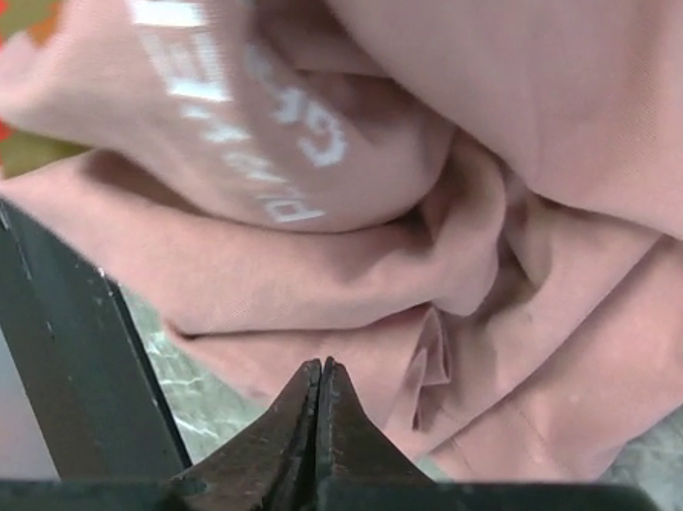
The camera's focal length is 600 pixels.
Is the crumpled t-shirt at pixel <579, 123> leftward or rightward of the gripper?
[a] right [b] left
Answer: a
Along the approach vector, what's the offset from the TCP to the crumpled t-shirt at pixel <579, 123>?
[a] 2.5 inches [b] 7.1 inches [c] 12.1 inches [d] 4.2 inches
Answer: a
